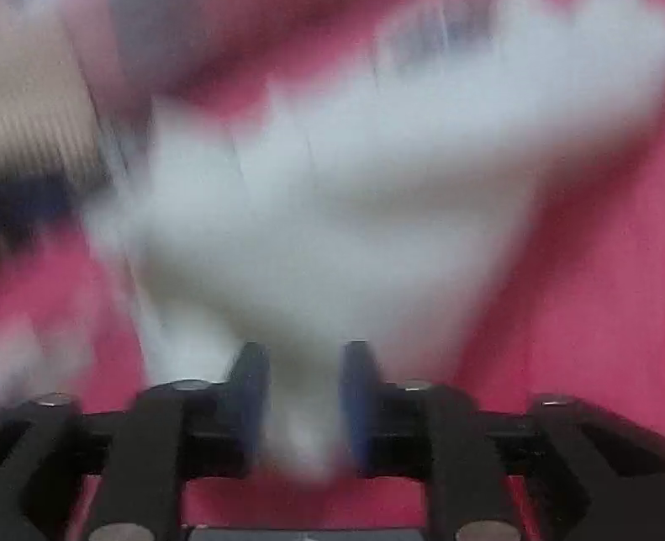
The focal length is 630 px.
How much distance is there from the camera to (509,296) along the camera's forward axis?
26.8cm

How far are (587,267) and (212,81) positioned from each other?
712mm

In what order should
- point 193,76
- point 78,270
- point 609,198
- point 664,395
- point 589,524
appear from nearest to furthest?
point 589,524 < point 664,395 < point 609,198 < point 78,270 < point 193,76

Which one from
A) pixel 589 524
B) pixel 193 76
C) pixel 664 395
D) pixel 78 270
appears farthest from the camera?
pixel 193 76

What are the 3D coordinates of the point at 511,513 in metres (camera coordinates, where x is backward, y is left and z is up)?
(-0.064, -0.020, -0.027)

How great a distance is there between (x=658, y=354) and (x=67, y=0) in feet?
2.83

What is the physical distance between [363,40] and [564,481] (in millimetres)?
645

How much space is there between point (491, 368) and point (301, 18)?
66.7 centimetres

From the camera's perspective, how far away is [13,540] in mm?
54

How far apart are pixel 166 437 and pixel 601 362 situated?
7.29 inches

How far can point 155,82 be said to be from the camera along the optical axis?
32.09 inches

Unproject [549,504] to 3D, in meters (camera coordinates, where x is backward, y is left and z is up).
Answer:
(-0.075, -0.028, -0.031)

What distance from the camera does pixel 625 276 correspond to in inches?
9.47

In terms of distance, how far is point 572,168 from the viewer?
29.9cm

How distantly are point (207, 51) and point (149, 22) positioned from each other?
0.09 meters

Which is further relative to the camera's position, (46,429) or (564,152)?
(564,152)

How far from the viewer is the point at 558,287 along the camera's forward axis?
0.26m

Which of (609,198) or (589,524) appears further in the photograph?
(609,198)

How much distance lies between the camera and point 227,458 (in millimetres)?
90

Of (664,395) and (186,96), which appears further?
(186,96)

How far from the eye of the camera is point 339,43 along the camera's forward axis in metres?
0.70

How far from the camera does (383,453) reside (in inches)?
3.60

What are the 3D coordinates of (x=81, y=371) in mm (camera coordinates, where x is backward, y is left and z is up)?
(-411, 174, -73)
